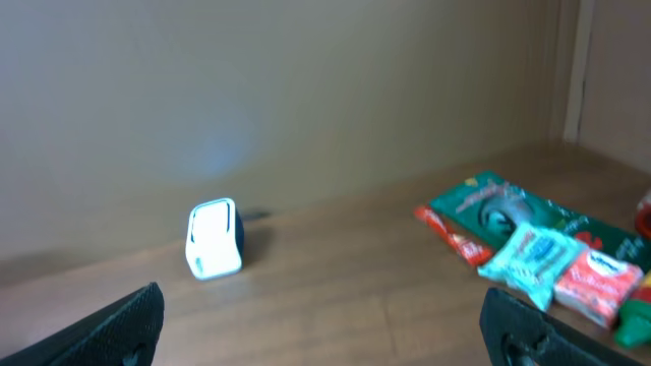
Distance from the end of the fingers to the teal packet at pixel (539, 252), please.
42.8 cm
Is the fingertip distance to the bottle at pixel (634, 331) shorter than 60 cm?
Yes
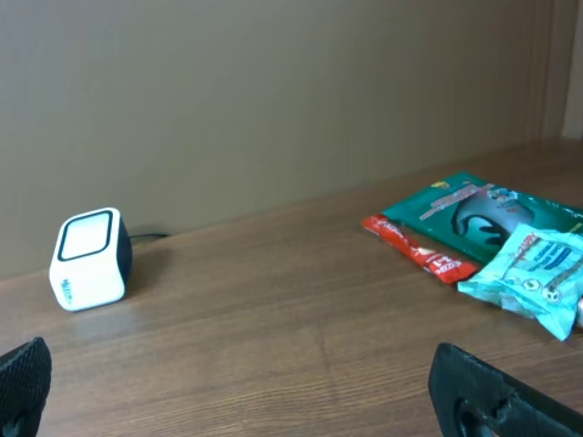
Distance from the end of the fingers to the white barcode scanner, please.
44.0 cm
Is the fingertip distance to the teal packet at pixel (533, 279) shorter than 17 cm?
No
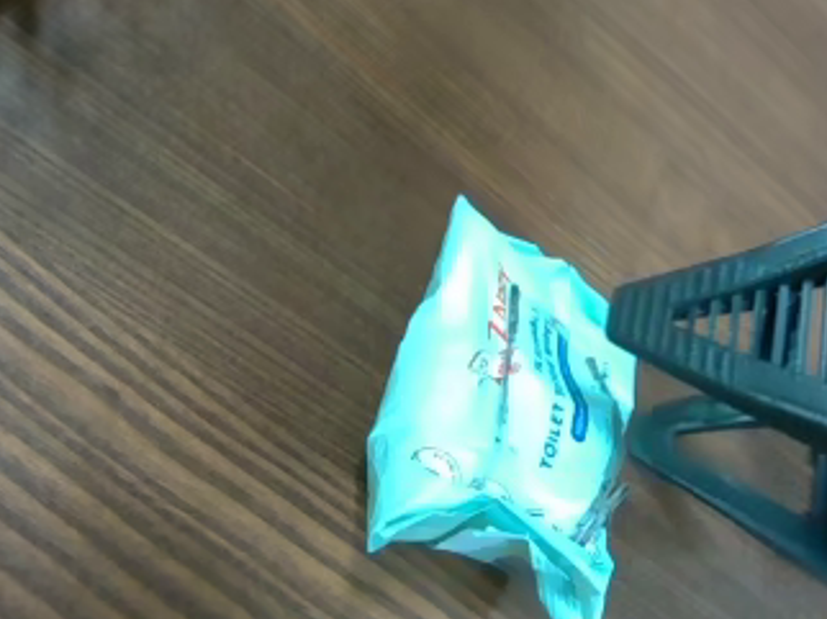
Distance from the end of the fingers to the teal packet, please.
11.8 cm
